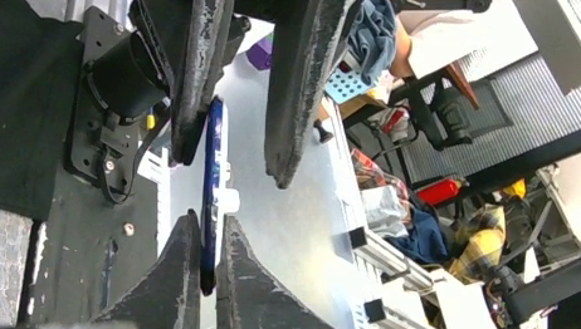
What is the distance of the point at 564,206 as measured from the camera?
4.897 m

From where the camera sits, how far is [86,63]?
0.466 meters

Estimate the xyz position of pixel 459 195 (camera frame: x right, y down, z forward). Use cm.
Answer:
(131.5, 24.2, 453.5)

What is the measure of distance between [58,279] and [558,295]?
0.834 meters

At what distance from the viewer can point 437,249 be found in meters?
1.455

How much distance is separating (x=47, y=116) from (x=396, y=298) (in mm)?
631

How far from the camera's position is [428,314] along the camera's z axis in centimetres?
103.1

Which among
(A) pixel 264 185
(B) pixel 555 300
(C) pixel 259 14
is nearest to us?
(C) pixel 259 14

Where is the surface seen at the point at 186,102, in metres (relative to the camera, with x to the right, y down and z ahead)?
(-0.023, -0.013, 0.115)

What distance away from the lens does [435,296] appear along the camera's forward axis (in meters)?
1.009

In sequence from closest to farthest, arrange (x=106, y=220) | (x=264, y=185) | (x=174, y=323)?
(x=174, y=323), (x=106, y=220), (x=264, y=185)

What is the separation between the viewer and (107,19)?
0.524 metres

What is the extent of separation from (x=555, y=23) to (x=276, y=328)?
919mm

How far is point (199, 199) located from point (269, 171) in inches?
17.02

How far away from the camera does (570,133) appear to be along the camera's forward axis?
413.9 cm

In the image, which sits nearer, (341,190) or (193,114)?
(193,114)

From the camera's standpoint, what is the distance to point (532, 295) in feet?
3.149

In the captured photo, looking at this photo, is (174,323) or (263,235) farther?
(263,235)

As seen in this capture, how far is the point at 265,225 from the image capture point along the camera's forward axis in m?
0.634

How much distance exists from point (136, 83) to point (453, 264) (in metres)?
1.185

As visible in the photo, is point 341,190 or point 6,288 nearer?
point 6,288

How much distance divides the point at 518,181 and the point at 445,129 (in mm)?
968

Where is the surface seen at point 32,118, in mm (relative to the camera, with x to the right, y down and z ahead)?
(-195, -35, 388)
